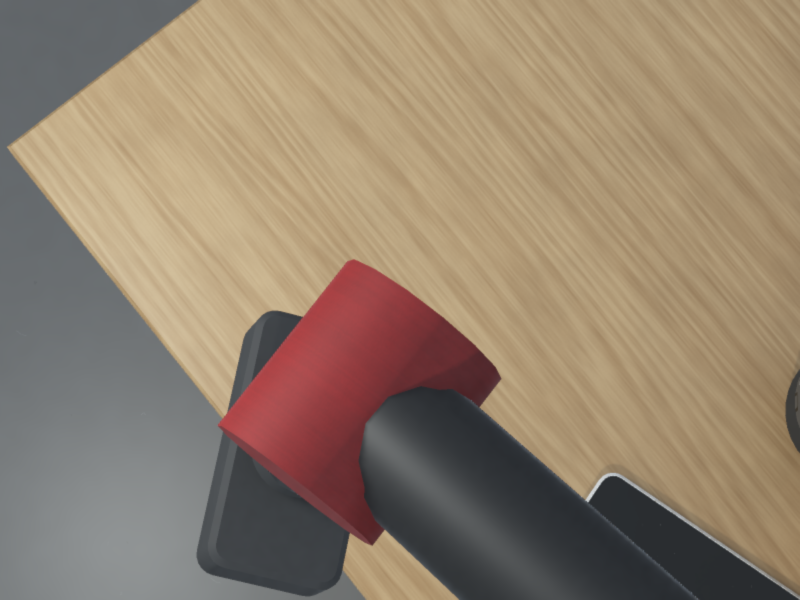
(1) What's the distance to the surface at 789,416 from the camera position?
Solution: 1.51 meters
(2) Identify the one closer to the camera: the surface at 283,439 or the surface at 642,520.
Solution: the surface at 283,439
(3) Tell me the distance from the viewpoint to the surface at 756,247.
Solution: 1.54 meters
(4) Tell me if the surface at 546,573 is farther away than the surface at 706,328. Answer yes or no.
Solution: no
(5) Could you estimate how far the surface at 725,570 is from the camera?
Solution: 1.50 meters
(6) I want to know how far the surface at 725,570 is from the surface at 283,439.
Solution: 0.66 meters
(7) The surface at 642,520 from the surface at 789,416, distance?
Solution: 0.11 meters
